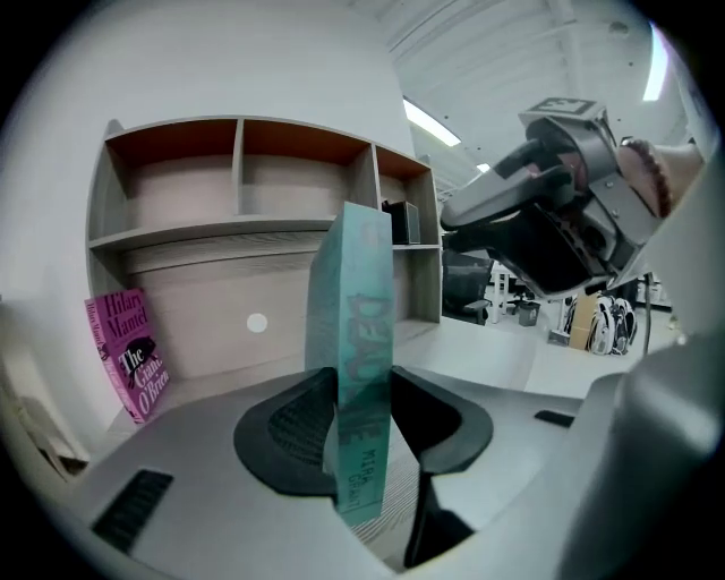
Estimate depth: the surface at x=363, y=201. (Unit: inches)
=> ~17.0 inches
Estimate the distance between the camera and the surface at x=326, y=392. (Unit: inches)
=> ~3.3 inches
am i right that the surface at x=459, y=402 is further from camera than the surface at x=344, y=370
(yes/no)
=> no
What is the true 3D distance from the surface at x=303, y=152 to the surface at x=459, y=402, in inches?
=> ~21.2 inches
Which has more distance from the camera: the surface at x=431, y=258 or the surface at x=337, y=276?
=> the surface at x=431, y=258
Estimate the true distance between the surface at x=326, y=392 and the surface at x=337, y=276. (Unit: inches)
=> ~2.6 inches
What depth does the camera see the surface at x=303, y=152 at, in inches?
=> ~14.3 inches
